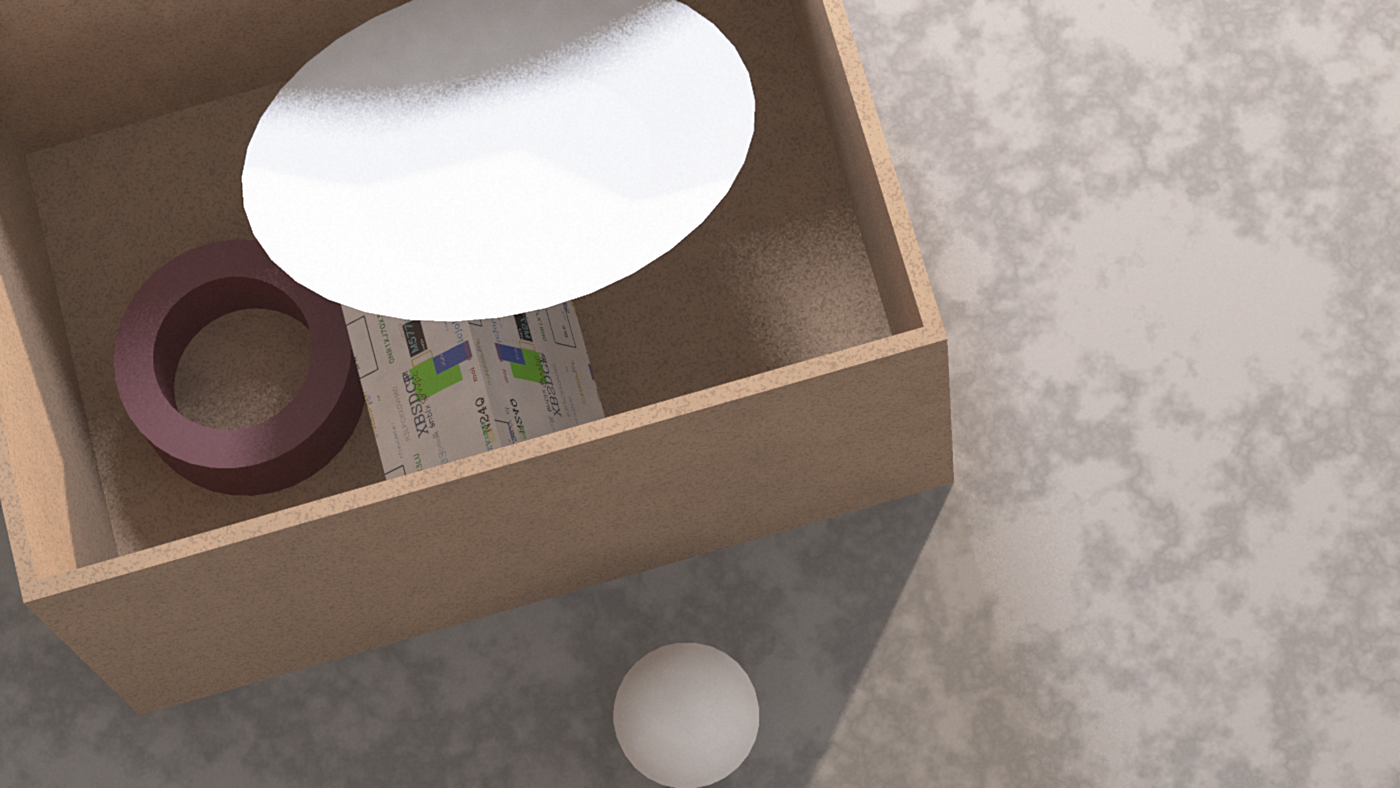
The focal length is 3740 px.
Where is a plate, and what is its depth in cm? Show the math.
Pixel: (496, 153)
Opposite edges: (246, 160), (743, 160)
Size in pixels = 743 - 246 = 497 px
Physical size ≈ 22.9 cm
Distance from the camera = focal length · physical size / size in pixels = 3740 · 22.9 / 497 = 172.3 cm
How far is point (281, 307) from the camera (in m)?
1.808
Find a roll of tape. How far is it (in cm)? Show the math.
Pixel: (181, 317)
Opposite edges: (135, 295), (340, 450)
Size in pixels = √((340 - 135)² + (450 - 295)²) = 257 px
Physical size ≈ 12.2 cm
Distance from the camera = focal length · physical size / size in pixels = 3740 · 12.2 / 257 = 177.5 cm
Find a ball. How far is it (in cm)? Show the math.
Pixel: (686, 715)
Opposite edges: (614, 715), (758, 715)
Size in pixels = 758 - 614 = 144 px
Physical size ≈ 6.5 cm
Distance from the camera = focal length · physical size / size in pixels = 3740 · 6.5 / 144 = 168.8 cm
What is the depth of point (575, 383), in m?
1.746
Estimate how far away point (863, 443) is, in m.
1.669
